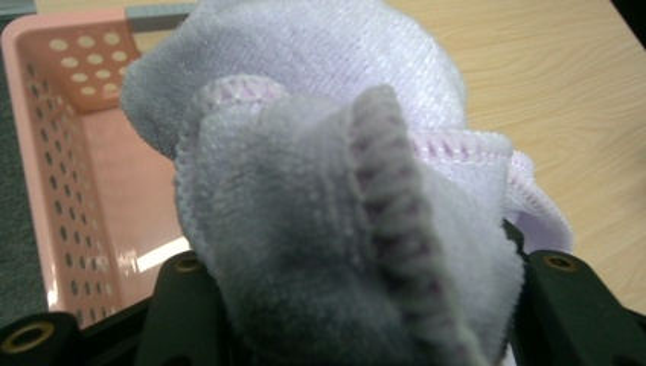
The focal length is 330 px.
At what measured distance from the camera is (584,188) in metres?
0.400

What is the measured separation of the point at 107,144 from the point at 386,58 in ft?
0.882

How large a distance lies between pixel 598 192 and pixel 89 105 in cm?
54.9

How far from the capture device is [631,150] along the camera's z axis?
44.8 cm

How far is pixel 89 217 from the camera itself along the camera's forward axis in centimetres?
23.3

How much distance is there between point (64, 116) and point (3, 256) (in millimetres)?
810

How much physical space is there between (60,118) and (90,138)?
0.034m

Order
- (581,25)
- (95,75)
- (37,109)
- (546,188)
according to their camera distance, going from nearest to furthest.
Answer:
(37,109)
(95,75)
(546,188)
(581,25)

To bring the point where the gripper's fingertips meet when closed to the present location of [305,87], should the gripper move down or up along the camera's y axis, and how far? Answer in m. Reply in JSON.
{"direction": "up", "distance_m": 0.029}

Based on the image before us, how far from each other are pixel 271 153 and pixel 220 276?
0.090 ft

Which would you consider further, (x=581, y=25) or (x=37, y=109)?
(x=581, y=25)

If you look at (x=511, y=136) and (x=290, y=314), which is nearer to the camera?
(x=290, y=314)

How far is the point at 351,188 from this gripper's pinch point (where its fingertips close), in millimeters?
60

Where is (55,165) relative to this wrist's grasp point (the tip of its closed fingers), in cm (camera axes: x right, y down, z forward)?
(-17.6, -1.9, 9.0)

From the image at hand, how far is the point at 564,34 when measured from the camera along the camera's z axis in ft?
1.626

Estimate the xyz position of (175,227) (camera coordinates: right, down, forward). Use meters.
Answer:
(-0.117, 0.036, 0.263)

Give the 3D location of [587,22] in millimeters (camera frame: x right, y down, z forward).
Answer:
(422, -257, 524)

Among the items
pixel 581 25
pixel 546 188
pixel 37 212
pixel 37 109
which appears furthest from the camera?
pixel 581 25

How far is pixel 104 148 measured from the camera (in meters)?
0.265

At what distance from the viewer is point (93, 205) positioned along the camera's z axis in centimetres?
24.6

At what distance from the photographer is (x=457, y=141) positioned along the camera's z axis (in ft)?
0.232

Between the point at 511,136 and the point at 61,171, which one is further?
the point at 511,136

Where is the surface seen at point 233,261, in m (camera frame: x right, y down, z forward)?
(-0.017, 0.015, 0.063)

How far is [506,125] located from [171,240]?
1.268 feet

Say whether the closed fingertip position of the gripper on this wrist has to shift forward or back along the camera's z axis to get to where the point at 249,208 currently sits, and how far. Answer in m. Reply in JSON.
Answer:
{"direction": "back", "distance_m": 0.051}

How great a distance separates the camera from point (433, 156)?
6.8 centimetres

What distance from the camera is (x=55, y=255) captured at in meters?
0.172
